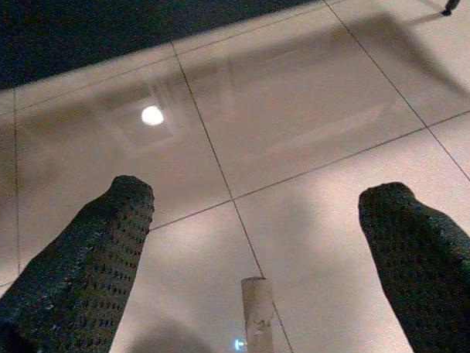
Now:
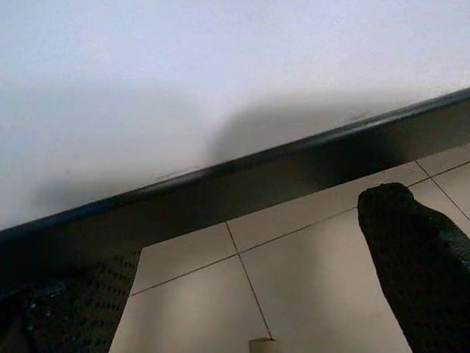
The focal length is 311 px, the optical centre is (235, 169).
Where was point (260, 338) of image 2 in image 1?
[253, 277]
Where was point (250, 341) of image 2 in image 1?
[242, 280]
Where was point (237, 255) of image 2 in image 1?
[231, 201]
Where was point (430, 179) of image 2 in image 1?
[427, 129]
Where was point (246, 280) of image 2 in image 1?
[240, 224]
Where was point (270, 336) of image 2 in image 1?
[261, 275]
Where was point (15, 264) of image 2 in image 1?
on the gripper
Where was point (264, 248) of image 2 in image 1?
[258, 195]
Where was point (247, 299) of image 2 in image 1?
[240, 242]
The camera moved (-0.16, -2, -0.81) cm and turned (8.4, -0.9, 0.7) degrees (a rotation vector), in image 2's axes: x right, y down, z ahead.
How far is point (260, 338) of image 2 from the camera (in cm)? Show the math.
In image 1: (253, 277)
Lens distortion: small
Without the rotation = (253, 277) rotated by (-8.4, 0.9, -0.7) degrees = (261, 331)
Parallax in y = 331 − 338 = -7 px, too small to triangulate
Depth ≈ 67.9 cm
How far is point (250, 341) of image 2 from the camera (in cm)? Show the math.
In image 1: (242, 280)
Lens distortion: small
Without the rotation = (242, 280) rotated by (-8.4, 0.9, -0.7) degrees = (249, 335)
Parallax in y = 335 − 341 = -6 px, too small to triangulate
Depth ≈ 67.7 cm
